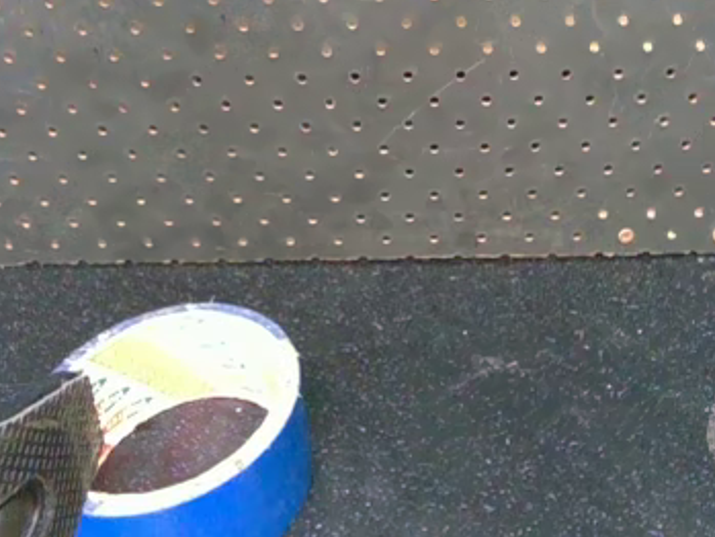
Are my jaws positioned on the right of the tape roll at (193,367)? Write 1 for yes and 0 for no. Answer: 1
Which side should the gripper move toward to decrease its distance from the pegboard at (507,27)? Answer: right
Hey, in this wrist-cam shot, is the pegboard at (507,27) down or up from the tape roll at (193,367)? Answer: up
